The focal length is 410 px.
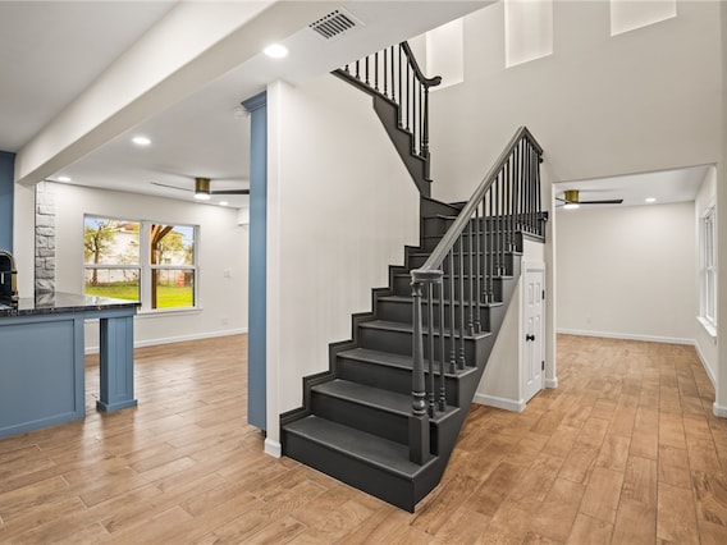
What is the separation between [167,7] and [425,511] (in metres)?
3.07

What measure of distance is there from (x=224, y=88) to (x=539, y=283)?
3428mm

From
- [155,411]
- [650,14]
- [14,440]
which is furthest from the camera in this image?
[650,14]

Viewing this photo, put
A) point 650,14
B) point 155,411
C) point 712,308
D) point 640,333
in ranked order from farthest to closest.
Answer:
1. point 640,333
2. point 712,308
3. point 650,14
4. point 155,411

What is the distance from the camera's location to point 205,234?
24.3 feet

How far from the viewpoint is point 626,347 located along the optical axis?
22.7 feet

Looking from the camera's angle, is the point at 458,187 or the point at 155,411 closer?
the point at 155,411

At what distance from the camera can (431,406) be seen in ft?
7.67

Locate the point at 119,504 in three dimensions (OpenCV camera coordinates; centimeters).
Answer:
(-130, 124, 211)

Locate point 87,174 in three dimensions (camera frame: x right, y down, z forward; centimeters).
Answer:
(-359, -127, 513)

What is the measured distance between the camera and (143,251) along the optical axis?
21.9ft

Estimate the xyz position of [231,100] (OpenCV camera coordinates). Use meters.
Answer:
(-1.00, -1.29, 3.00)

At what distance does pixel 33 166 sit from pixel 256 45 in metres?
3.55

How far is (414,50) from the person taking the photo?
5.52 metres

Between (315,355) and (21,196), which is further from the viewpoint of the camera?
(21,196)

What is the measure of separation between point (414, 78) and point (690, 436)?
431 cm

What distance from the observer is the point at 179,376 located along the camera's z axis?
15.5 ft

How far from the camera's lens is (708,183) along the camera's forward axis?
5.13 metres

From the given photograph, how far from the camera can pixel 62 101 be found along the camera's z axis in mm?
3292

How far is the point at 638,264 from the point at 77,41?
339 inches

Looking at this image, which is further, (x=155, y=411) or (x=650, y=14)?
(x=650, y=14)

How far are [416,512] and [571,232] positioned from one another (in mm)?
7479

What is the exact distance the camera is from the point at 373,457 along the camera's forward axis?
7.62 feet
